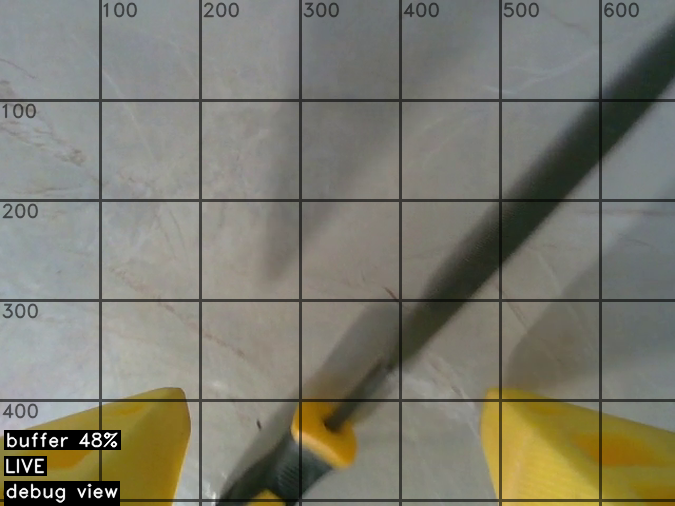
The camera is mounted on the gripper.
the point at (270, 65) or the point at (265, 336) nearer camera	The point at (270, 65).
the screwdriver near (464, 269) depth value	8.6 centimetres.
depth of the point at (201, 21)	7.9 centimetres.
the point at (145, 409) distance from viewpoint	7.7 centimetres.
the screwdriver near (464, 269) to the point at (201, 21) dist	7.1 centimetres.
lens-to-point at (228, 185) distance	8.9 centimetres.
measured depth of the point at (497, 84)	7.4 centimetres.
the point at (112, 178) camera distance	9.3 centimetres.
